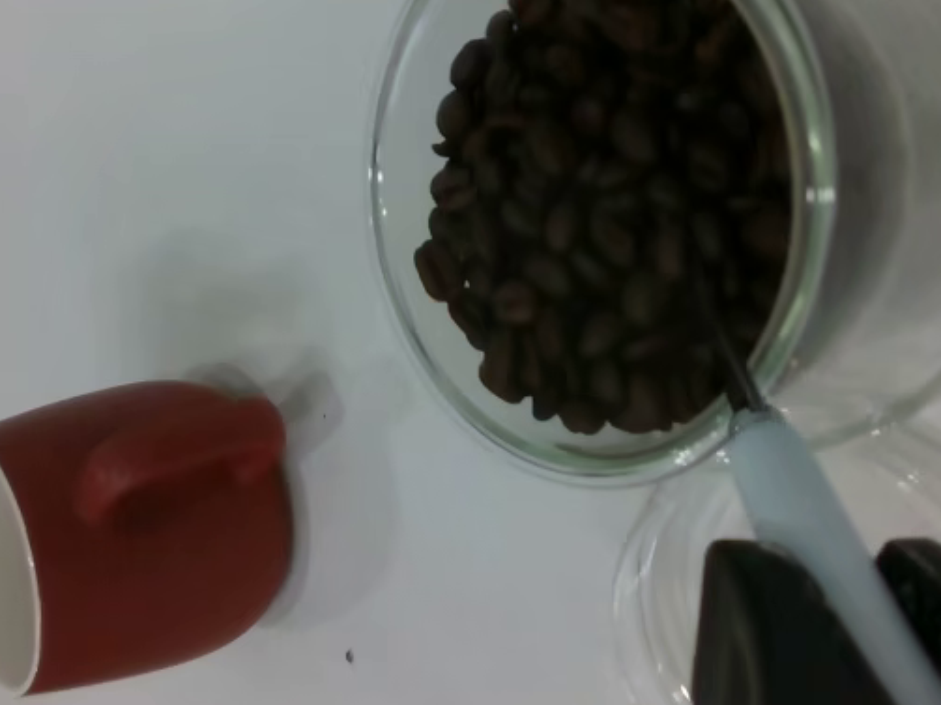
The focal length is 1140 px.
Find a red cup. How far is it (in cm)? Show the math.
Pixel: (118, 518)
Edge pixels: (92, 393), (153, 668)
Apparent span = √((153 − 92)² + (668 − 393)²) = 282 px
Real span ≈ 8.7 cm
Depth = focal length × real span / apparent span = 1140 × 8.7 / 282 = 35.2 cm
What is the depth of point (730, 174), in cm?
16.9
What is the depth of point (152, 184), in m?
0.414
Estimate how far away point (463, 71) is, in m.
0.198
